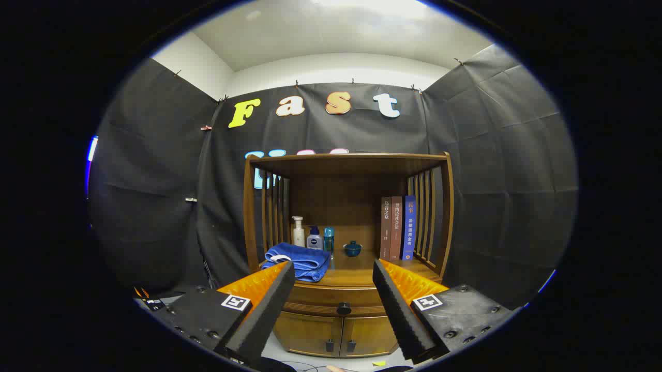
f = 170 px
Estimate how far the drawer located at [339, 300] lies from the folded blue towel located at [300, 261] in the physical scene.
a: 16.8 cm
b: 35.8 cm
c: 24.5 cm
d: 52.2 cm
a
The folded blue towel located at [300, 261] or the drawer located at [339, 300], farther from camera?
a: the folded blue towel
b: the drawer
a
Which one is deeper in the image, the wooden cabinet located at [344, 217] or the bowl located at [352, 249]?
a: the wooden cabinet
b: the bowl
a
Report the depth value at the point at [296, 134].
a: 34.7 cm
b: 63.5 cm
c: 116.1 cm
c
Based on this photo, what's the distance between the wooden cabinet located at [344, 217] and the point at [319, 113]?
a: 44.2 cm
b: 95.1 cm
b
From this vantage point, how far off is the point at [319, 113]?
a: 117.9 cm
b: 71.3 cm
a
